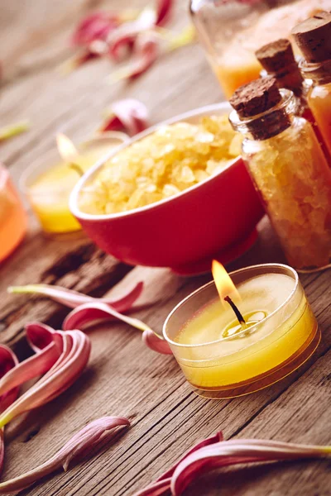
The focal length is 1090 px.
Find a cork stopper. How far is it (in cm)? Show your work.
Location: (256, 97)
Edge pixels: (233, 107), (277, 88)
Apparent size = sqrt((277 - 233)^2 + (107 - 88)^2) = 48 px
Real size: about 1.3 cm
Distance from the camera = focal length * real size / apparent size = 1090 * 1.3 / 48 = 29.5 cm
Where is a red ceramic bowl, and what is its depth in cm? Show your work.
Location: (180, 218)
Edge pixels: (88, 235), (260, 203)
Apparent size = sqrt((260 - 88)^2 + (235 - 203)^2) = 175 px
Real size: about 5.5 cm
Distance from the camera = focal length * real size / apparent size = 1090 * 5.5 / 175 = 34.3 cm
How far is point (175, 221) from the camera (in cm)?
33.6
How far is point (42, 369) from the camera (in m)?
0.341
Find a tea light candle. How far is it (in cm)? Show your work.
Location: (248, 343)
Edge pixels: (179, 361), (308, 303)
Apparent size = sqrt((308 - 179)^2 + (361 - 303)^2) = 141 px
Real size: about 3.9 cm
Distance from the camera = focal length * real size / apparent size = 1090 * 3.9 / 141 = 30.1 cm
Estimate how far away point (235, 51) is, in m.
0.390
